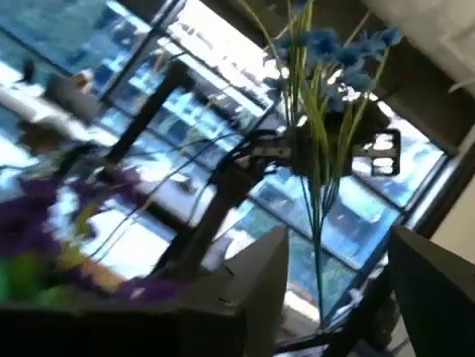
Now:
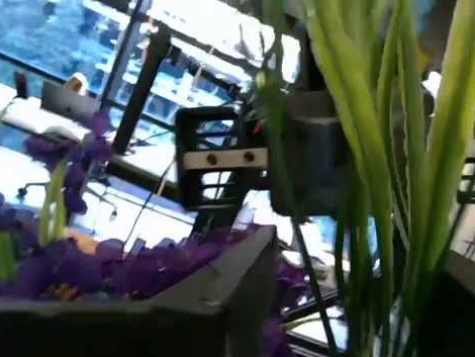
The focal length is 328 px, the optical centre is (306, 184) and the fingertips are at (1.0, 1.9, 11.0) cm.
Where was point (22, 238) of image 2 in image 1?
[46, 259]
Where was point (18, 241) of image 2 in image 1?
[42, 262]
